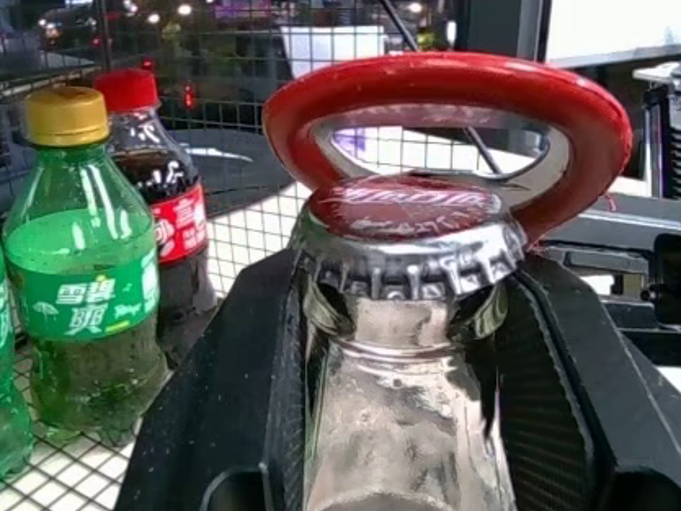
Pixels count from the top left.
| distance from camera to pixel (466, 315) (inches) | 3.3 |
| straight-line distance the crown cap seen at (409, 222) to pixel (466, 315) (inches) | 0.5 |
| closer to viewer pixel (386, 477) vs pixel (574, 387) | pixel (574, 387) |
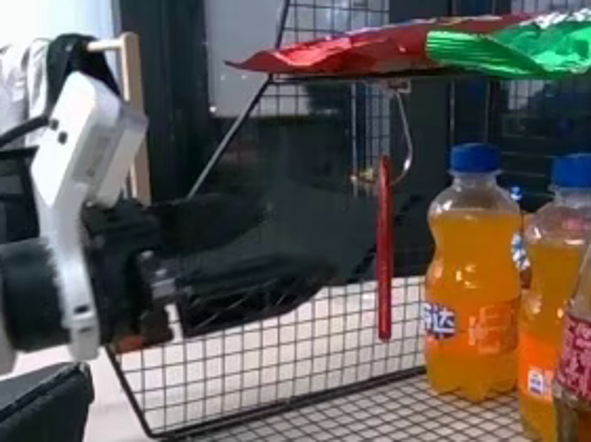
| distance from camera to pixel (406, 363) (inches) | 23.0 |
| straight-line distance pixel (173, 304) to pixel (444, 55) (inches) | 5.8 |
| closer to viewer pixel (444, 55) vs pixel (274, 297) | pixel (444, 55) |
